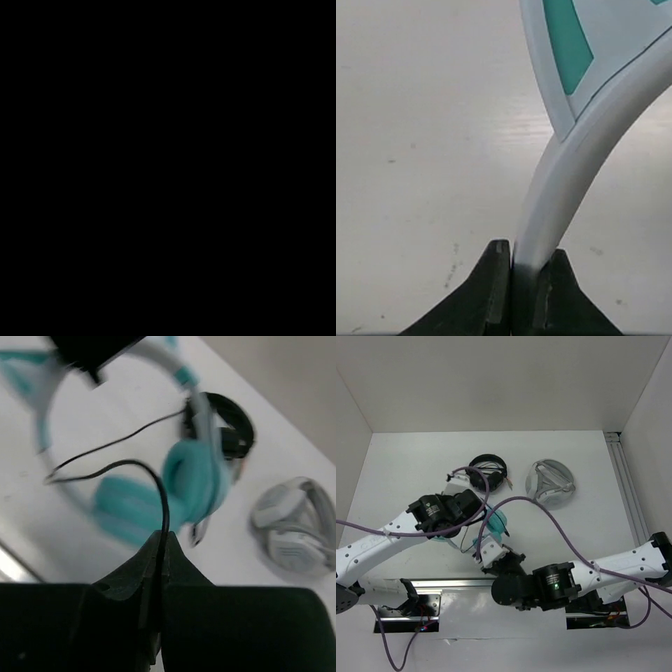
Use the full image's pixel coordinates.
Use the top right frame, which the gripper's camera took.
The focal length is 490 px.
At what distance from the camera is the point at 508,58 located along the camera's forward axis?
14.85 inches

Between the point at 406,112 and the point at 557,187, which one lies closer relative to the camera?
the point at 557,187

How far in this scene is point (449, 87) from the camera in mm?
400

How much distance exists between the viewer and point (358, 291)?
0.450 metres

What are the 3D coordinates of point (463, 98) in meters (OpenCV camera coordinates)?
(-0.031, -0.054, 0.396)

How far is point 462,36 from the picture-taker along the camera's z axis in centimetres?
39.4

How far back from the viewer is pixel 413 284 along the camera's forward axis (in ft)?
1.389

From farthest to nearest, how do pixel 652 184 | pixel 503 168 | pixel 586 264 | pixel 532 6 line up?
pixel 503 168
pixel 586 264
pixel 652 184
pixel 532 6

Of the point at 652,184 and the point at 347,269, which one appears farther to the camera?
the point at 347,269

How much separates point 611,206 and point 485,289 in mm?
258

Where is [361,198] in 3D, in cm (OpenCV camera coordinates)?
(-12.5, 2.8, 44.3)

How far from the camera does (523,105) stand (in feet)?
1.225

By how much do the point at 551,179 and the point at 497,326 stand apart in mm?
43

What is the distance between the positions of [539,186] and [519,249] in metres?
0.017

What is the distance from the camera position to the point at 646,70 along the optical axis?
0.351 ft

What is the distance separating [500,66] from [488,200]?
10.4 centimetres

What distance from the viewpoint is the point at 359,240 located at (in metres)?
0.447
